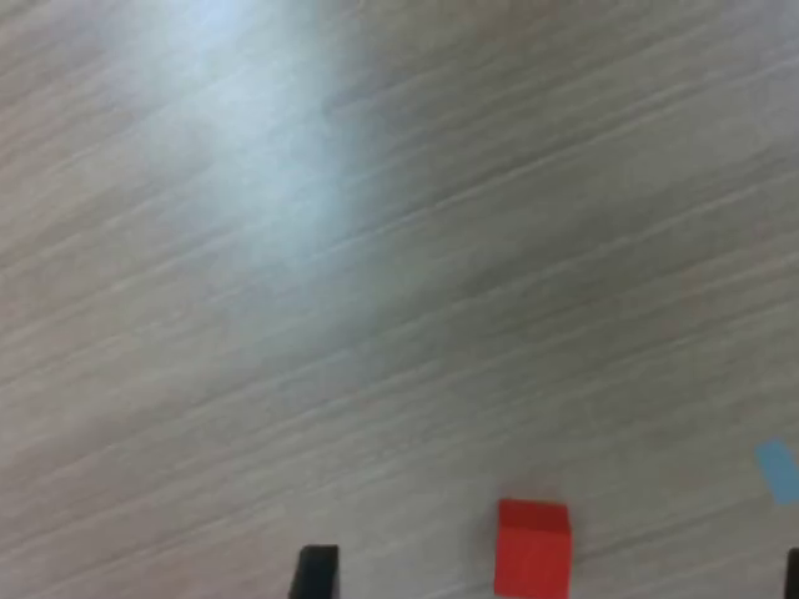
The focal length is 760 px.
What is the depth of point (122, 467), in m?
0.31
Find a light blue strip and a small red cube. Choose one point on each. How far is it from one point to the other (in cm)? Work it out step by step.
Light blue strip: at (780, 473), depth ≈ 27.6 cm
Small red cube: at (533, 539), depth ≈ 26.6 cm
Gap in the image plane ≈ 9.2 cm
Depth gap = 27.6 - 26.6 = 1.0 cm
Distance = √(gap in the image plane² + depth gap²) = √(9.2² + 1.0²) = 9.3 cm
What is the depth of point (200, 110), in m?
0.29
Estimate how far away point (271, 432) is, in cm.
30.1
